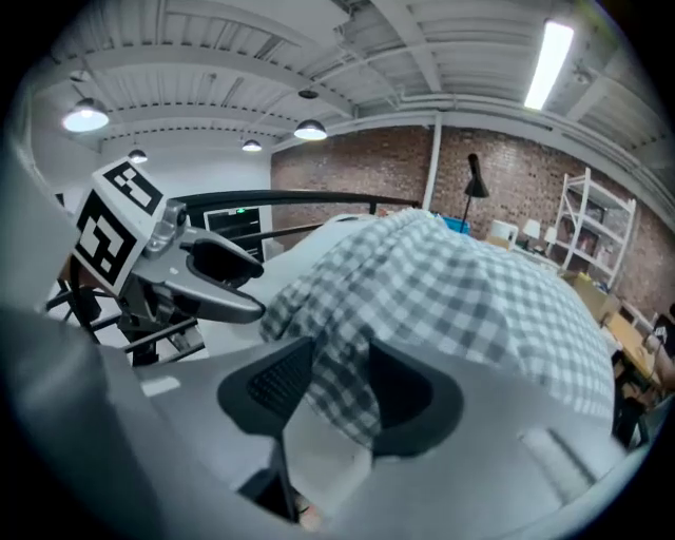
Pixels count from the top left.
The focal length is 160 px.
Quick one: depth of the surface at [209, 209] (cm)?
Around 53.0 centimeters.
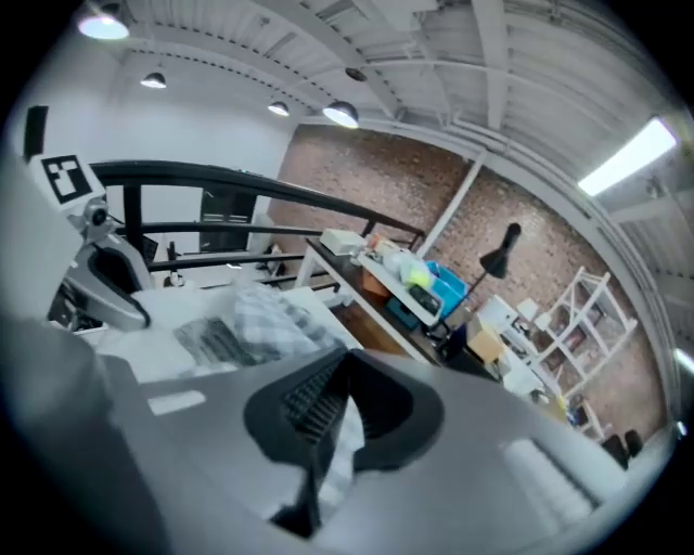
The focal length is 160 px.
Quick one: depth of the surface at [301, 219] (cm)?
Around 457.6 centimeters.
